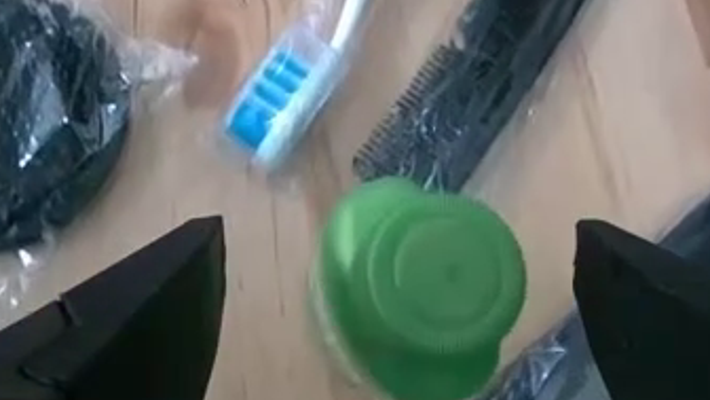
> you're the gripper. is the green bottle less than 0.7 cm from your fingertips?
no
